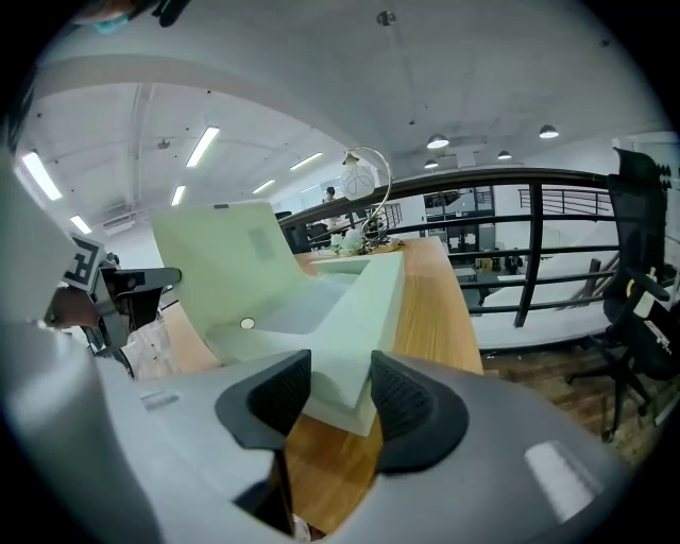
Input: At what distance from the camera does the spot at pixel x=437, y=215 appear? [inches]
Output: 258.5 in
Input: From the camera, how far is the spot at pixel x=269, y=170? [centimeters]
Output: 506.8 cm
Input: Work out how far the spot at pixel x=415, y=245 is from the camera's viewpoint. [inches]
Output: 22.0 in
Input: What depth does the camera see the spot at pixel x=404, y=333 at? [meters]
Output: 0.195 m
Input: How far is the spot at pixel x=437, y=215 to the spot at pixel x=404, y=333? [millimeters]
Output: 8216 mm
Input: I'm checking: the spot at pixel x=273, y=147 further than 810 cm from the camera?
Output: No
